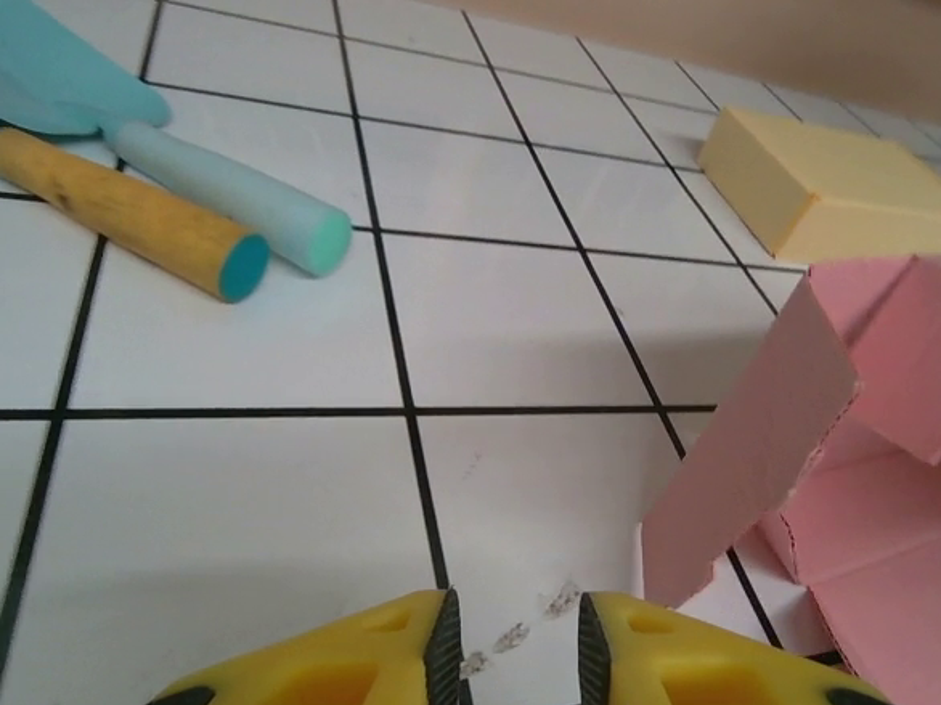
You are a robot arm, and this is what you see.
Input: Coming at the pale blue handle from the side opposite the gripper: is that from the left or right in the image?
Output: left
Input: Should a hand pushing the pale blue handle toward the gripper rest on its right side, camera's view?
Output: no
